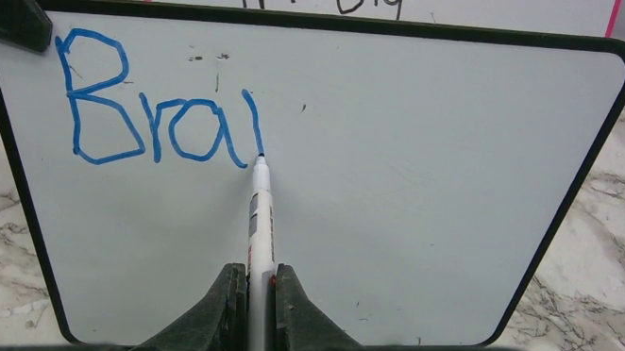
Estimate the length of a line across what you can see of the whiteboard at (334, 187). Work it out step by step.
True size ≈ 29.6 cm
Opposite edges: (11, 165), (568, 203)
Size in pixels = √((568 - 11)² + (203 - 165)²) = 558 px
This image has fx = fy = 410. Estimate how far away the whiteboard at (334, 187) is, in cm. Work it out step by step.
Depth = focal length × true size / size in pixels = 410 × 29.6 / 558 = 21.7 cm
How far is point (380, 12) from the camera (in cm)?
33.4
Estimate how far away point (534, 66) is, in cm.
18.5
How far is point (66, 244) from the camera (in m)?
0.230
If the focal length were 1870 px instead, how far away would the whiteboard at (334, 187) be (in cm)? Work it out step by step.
Depth = focal length × true size / size in pixels = 1870 × 29.6 / 558 = 99.2 cm
